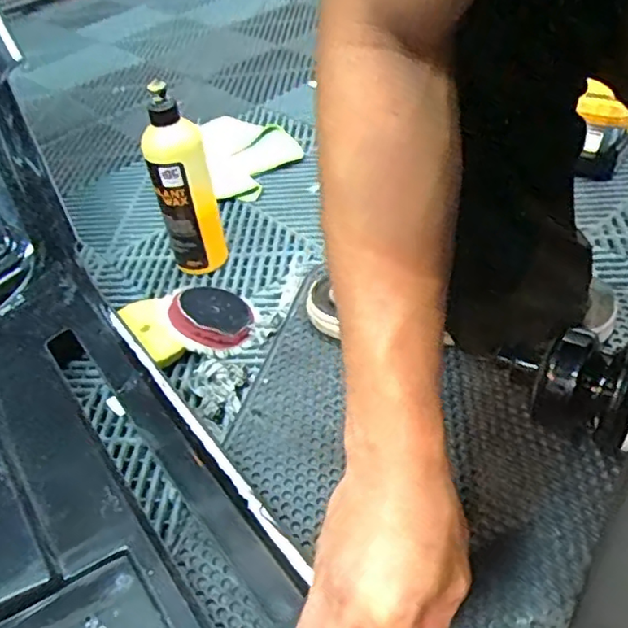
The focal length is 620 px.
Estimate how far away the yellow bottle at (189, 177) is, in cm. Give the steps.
Edges: (155, 79), (203, 274)
Real size ~ 22.0 cm
Size in pixels = sqrt((203 - 155)**2 + (274 - 79)**2) = 201 px
Depth = focal length * real size / size in pixels = 620 * 22.0 / 201 = 67.9 cm
